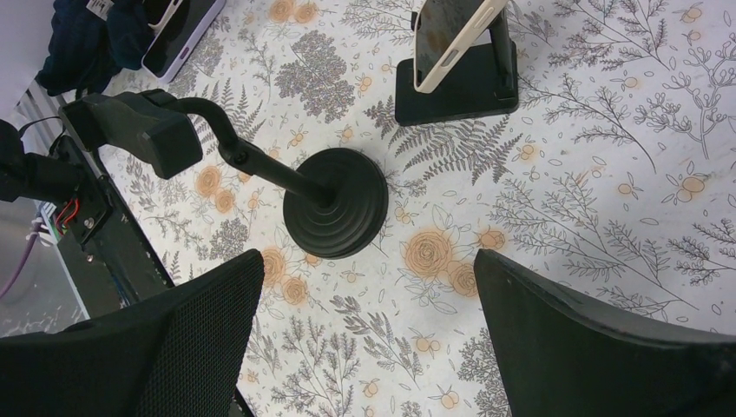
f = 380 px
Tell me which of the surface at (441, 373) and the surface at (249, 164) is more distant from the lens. surface at (441, 373)
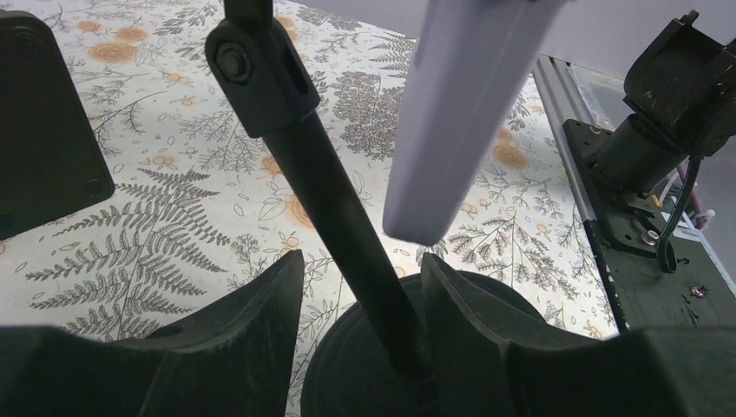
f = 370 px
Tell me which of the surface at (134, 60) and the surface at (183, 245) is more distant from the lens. surface at (134, 60)
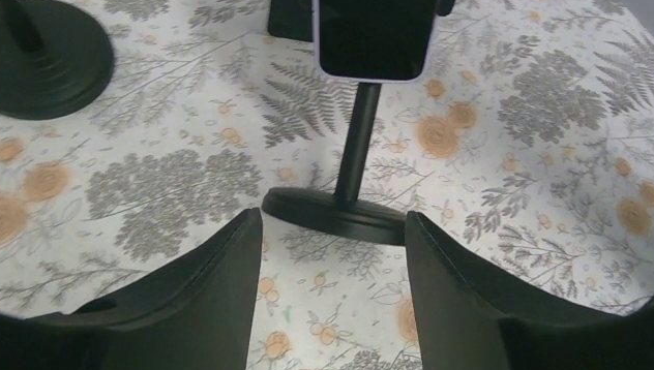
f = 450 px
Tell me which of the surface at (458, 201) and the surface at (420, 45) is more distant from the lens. surface at (458, 201)
